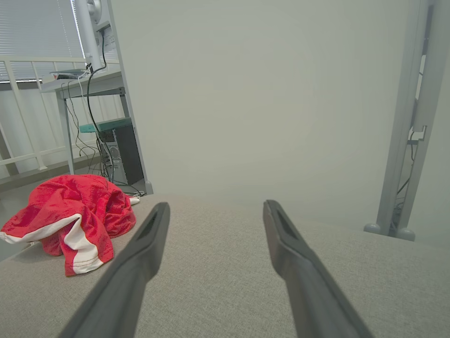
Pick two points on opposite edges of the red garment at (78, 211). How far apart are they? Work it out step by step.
True size ≈ 16.0 cm
Edges: (50, 254), (101, 176)
Apparent size = √((101 − 50)² + (254 − 176)²) = 93 px
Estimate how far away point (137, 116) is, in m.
1.02
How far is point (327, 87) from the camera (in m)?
0.57
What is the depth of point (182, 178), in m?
1.00
